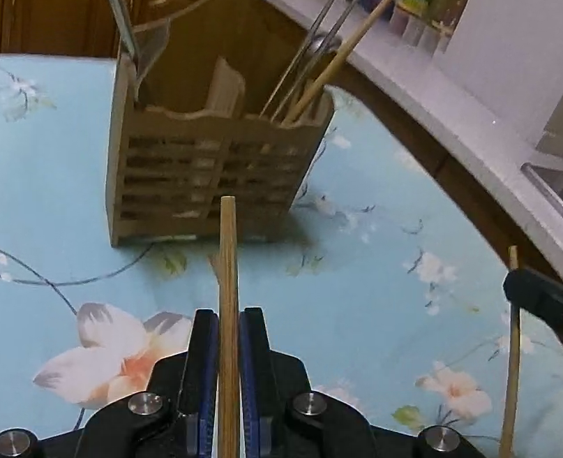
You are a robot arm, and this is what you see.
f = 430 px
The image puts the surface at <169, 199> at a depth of 0.297 metres.
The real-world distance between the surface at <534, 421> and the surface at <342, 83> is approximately 0.713 metres.
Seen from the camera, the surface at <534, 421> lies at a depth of 0.316 metres.
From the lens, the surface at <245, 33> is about 0.295 metres away.
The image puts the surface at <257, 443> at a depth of 0.074 metres.
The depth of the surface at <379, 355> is 0.319 metres.
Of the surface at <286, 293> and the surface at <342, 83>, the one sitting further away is the surface at <342, 83>.
